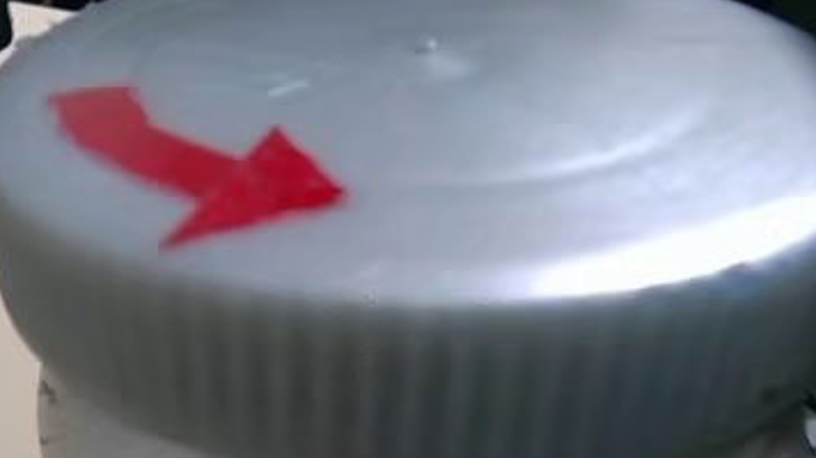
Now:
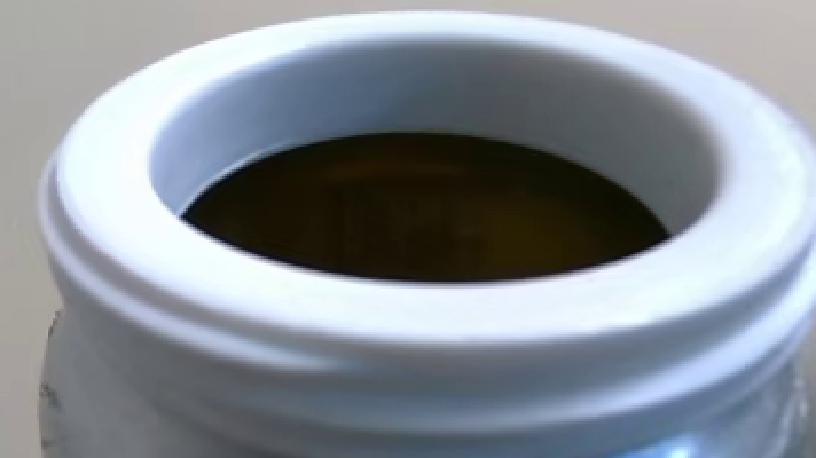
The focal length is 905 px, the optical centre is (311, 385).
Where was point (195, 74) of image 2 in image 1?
moved
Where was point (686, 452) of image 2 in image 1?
moved
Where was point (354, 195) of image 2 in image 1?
moved
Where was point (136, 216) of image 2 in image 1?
moved
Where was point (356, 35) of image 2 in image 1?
moved
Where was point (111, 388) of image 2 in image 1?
moved
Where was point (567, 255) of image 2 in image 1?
moved
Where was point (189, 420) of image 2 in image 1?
moved
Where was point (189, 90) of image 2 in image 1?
moved
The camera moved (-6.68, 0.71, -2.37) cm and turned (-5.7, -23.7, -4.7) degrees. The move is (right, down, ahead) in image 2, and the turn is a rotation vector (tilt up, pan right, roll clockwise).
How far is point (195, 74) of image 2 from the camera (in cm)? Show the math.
In image 1: it moved, so can't triangulate
Depth by eye ≈ 8.0 cm
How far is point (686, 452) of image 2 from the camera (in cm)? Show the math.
In image 1: it moved, so can't triangulate
Depth by eye ≈ 6.2 cm
